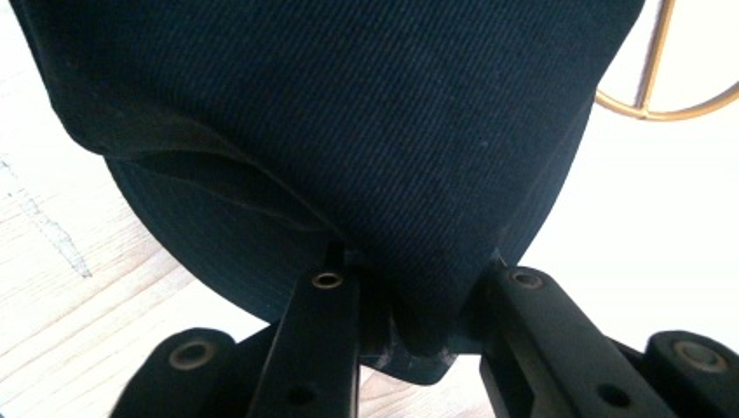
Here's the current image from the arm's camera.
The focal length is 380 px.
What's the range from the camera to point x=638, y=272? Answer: 22.3 centimeters
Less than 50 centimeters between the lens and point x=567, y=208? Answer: yes
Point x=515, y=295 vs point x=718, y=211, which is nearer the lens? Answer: point x=515, y=295
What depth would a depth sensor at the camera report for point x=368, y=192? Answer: 7.1 centimeters
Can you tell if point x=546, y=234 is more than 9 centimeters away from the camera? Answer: yes
